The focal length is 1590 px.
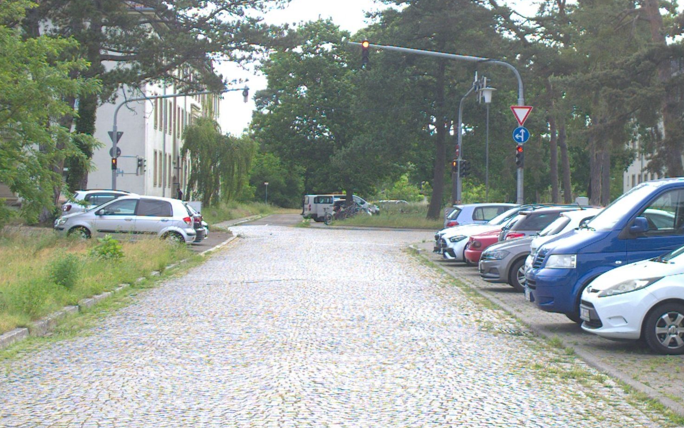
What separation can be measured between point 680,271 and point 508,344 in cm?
219

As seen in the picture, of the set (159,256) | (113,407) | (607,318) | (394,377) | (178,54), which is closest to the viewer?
(113,407)

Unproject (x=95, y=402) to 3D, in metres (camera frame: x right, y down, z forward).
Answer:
(-1.86, 1.41, 12.03)

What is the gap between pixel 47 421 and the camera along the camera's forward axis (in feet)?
36.0

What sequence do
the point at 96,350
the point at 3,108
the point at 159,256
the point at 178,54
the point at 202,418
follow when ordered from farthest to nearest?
the point at 178,54
the point at 3,108
the point at 159,256
the point at 96,350
the point at 202,418

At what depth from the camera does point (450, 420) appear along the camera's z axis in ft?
36.2

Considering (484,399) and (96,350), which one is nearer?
(484,399)

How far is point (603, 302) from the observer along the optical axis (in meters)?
17.5

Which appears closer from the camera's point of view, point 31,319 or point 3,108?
point 31,319

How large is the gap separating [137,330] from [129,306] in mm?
4323

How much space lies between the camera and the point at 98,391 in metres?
12.6

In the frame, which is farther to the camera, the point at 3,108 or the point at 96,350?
the point at 3,108

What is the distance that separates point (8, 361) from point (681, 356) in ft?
23.1

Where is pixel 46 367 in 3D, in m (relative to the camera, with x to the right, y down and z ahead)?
(-2.72, 1.40, 14.64)

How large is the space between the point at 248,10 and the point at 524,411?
5220 cm

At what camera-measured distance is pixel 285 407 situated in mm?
11637

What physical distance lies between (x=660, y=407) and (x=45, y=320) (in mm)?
8497

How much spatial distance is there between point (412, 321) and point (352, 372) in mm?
6172

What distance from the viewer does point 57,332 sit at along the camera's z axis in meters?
18.8

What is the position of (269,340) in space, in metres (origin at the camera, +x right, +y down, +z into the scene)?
(-0.78, 1.34, 17.00)

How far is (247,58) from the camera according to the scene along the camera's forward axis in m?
60.0

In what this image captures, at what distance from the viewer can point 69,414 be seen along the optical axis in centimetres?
1127

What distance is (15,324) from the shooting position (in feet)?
57.5
